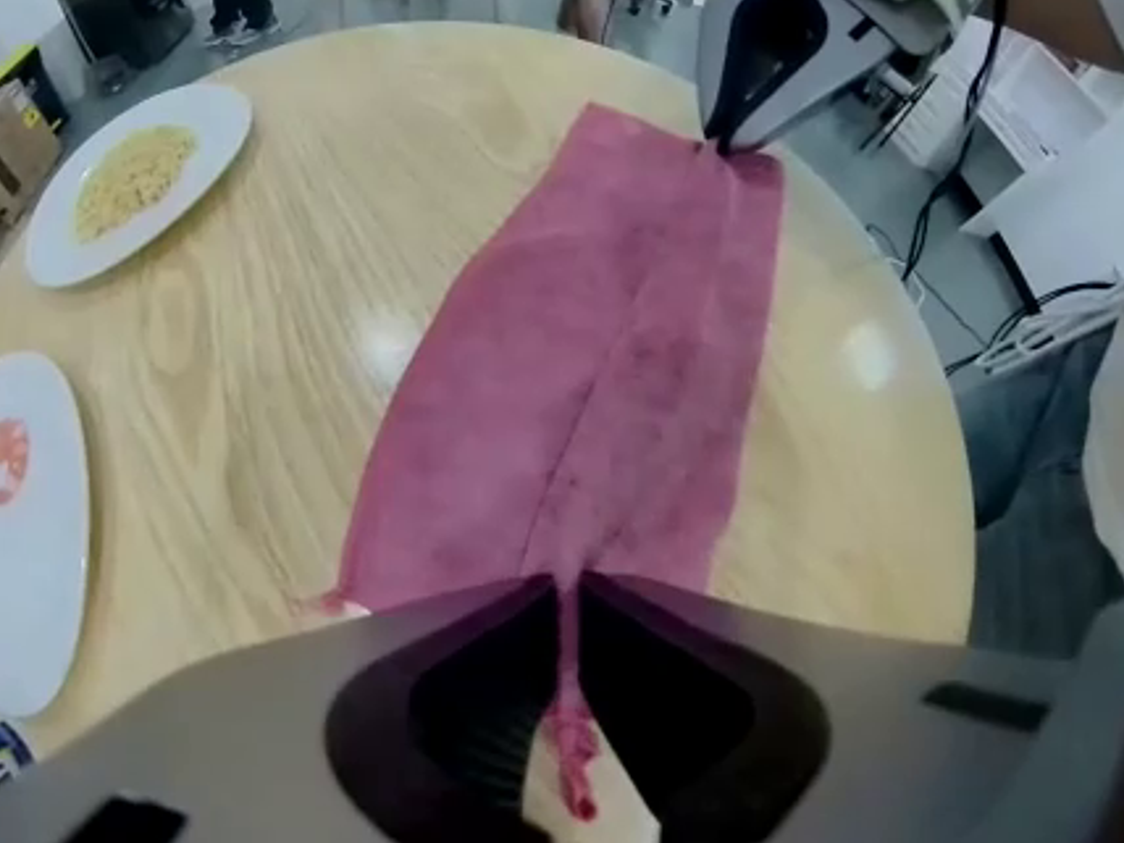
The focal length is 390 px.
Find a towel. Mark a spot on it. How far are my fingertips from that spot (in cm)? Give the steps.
Where the fingertips would meet: pixel (589, 564), depth ≈ 11.0 cm
Towel: pixel (594, 347), depth ≈ 15.1 cm
Forward = object depth − fingertip depth = 15.1 − 11.0 = 4.1 cm
Right of the fingertips ≈ 0.4 cm
Down from the fingertips ≈ -6.7 cm
Distance = √(forward² + right² + down²) = √(4.1² + 0.4² + (-6.7)²) = 7.9 cm
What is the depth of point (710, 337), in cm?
16.2
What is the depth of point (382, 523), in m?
0.12
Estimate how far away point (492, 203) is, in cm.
16.9
